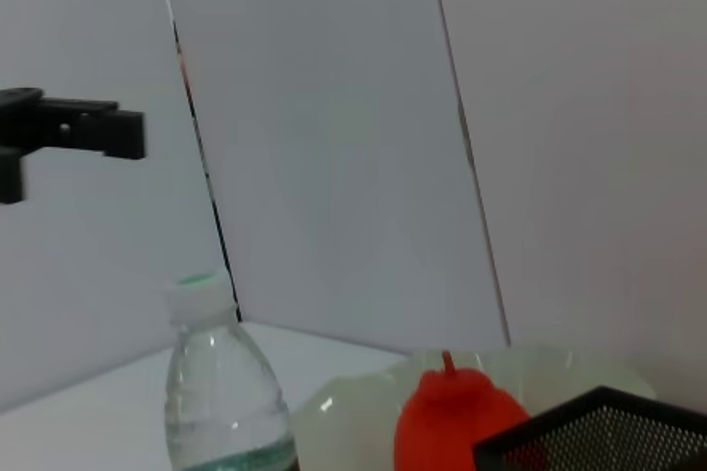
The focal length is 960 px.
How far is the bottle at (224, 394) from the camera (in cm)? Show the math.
Real size ≈ 5.4 cm
Edge pixels: (165, 406), (278, 384)
Size in pixels = √((278 - 165)² + (406 - 384)²) = 115 px
Distance = focal length · real size / size in pixels = 960 · 5.4 / 115 = 45.1 cm
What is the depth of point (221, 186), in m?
1.023
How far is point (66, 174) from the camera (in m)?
0.960
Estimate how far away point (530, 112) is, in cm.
64.6
